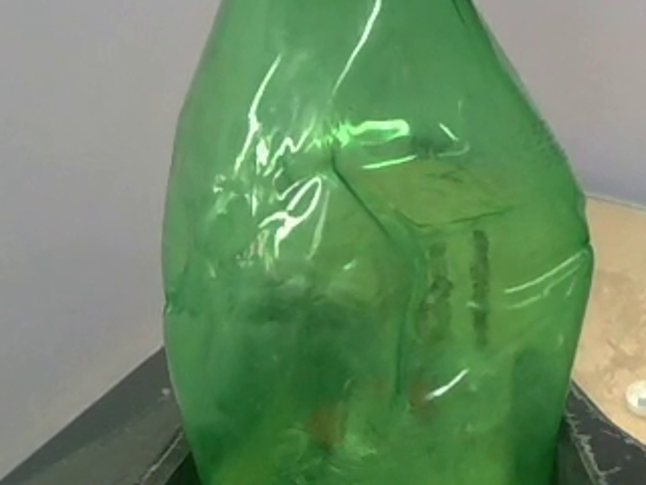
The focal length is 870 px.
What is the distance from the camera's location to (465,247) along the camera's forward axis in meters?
0.096

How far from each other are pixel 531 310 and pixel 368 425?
2.3 centimetres

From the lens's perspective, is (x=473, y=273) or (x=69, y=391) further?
(x=69, y=391)

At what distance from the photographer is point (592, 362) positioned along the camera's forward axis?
763 millimetres

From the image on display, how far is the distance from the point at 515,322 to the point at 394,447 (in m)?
0.020

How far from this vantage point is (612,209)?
932 millimetres

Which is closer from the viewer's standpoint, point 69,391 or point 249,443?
point 249,443

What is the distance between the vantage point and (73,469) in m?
0.094

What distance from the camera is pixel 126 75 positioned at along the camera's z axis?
78.4 centimetres

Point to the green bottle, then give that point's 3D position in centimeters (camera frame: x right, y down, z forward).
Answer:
(380, 300), at (0.7, 0.6, 9.5)

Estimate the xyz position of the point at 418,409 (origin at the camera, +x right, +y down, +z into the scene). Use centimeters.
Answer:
(1.1, 1.9, 9.9)

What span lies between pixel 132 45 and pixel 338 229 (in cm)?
72.4

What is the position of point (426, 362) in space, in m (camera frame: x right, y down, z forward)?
(0.012, 0.013, 0.097)

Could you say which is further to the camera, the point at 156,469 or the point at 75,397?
the point at 75,397

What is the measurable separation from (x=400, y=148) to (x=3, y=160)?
0.689 metres

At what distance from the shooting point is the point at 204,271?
96 mm

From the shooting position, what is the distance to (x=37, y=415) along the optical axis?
2.692 ft

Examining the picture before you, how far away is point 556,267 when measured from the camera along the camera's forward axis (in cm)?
10.0
